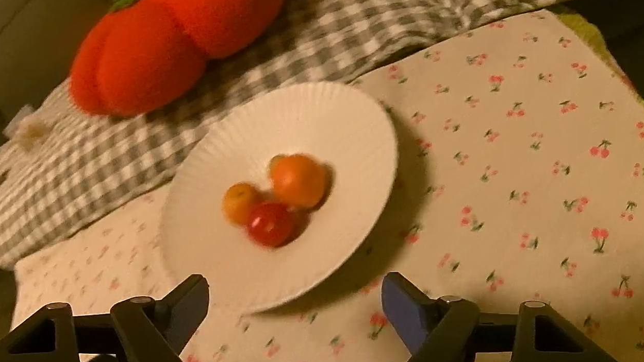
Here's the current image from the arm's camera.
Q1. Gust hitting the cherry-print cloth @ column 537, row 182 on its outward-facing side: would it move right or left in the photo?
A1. left

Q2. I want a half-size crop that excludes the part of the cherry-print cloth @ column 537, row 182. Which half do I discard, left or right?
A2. right

